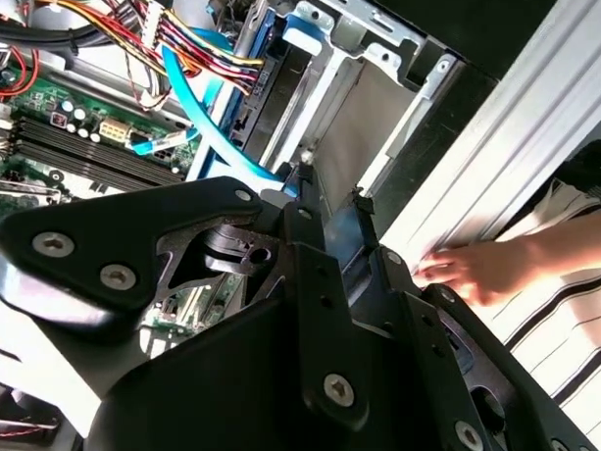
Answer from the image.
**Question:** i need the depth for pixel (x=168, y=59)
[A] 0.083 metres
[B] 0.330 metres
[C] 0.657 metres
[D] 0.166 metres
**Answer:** [D]

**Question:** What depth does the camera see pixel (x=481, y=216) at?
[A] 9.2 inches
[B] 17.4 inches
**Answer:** [B]

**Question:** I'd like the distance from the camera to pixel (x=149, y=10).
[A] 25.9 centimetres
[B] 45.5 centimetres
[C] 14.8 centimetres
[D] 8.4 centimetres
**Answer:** [C]

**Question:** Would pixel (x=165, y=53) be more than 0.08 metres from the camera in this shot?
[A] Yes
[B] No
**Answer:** [A]

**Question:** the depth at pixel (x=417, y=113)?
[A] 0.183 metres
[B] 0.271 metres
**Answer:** [A]

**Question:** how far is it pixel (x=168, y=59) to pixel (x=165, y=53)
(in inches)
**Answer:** 0.1 inches

